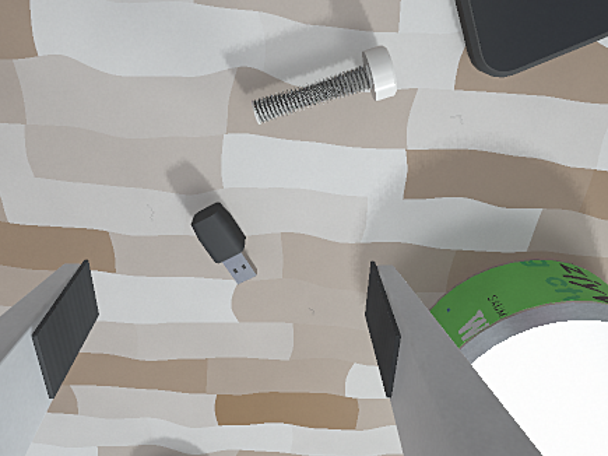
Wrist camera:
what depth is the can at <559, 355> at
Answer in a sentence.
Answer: Relative to the camera, the can at <559, 355> sits at a depth of 16.0 centimetres.
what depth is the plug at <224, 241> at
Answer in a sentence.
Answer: The distance between the lens and the plug at <224, 241> is 16.0 centimetres.
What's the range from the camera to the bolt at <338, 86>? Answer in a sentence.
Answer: The picture puts the bolt at <338, 86> at a depth of 14.1 centimetres.
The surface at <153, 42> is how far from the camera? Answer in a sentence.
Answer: The camera's distance to the surface at <153, 42> comes out to 14.2 centimetres.
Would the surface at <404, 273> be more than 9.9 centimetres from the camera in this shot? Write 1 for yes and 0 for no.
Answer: 1
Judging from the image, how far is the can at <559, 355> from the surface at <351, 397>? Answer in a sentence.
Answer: The distance separating the can at <559, 355> and the surface at <351, 397> is roughly 9.0 centimetres.
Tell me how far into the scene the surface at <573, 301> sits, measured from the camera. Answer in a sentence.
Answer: From the viewpoint of this photo, the surface at <573, 301> is 15.6 centimetres away.
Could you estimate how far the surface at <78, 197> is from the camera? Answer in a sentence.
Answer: Looking through the camera, the surface at <78, 197> is about 16.4 centimetres away.
